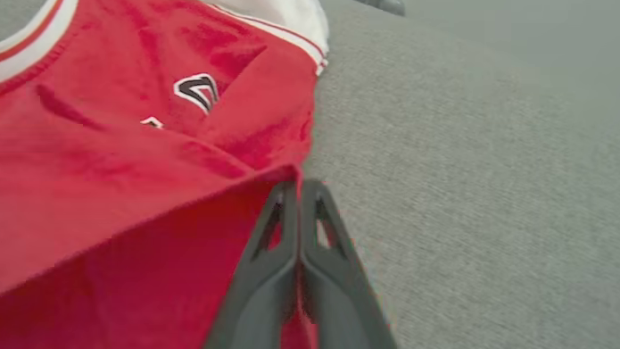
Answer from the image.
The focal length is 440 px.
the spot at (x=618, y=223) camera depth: 8.8 inches.
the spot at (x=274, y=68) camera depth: 8.5 inches.
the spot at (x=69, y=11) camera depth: 8.8 inches.
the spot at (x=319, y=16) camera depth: 10.6 inches.
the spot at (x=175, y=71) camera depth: 8.4 inches.
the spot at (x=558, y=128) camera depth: 10.7 inches.
